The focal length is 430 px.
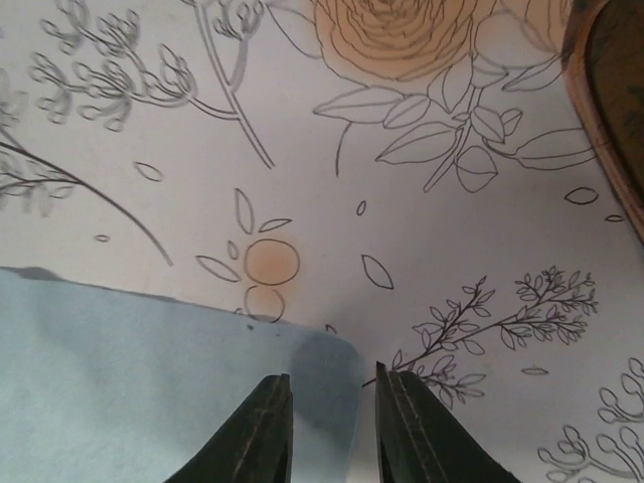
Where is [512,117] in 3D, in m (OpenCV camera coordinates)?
(0.041, -0.027, 0.091)

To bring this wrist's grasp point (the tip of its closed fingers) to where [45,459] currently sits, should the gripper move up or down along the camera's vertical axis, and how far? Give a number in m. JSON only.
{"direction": "down", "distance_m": 0.021}

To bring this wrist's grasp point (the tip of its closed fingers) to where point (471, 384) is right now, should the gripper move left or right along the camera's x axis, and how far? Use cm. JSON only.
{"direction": "right", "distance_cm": 3.0}

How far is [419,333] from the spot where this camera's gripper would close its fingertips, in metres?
0.02

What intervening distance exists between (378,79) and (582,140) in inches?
1.79

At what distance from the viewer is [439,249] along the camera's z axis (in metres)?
0.10

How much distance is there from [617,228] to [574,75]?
0.112 ft

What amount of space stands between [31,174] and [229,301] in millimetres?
56

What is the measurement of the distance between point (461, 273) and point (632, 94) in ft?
0.16

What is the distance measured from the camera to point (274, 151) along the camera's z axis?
97mm

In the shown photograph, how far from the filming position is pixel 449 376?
98mm

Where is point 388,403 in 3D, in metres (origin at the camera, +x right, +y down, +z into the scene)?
(0.014, 0.033, 0.087)

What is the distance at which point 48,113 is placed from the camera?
10.2 centimetres

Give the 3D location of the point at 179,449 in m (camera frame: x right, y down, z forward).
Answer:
(-0.035, 0.051, 0.107)

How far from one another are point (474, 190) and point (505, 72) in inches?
1.01

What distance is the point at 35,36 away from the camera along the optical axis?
0.329 feet

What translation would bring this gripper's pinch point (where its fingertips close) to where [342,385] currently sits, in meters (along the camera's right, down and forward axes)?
(0.000, -0.001, 0.006)

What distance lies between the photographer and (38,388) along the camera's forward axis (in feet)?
0.36

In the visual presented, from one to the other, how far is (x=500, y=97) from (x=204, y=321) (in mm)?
83

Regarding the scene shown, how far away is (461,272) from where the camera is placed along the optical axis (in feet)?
0.31

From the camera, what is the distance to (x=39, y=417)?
0.11 metres

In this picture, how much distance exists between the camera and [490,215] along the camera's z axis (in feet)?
0.31
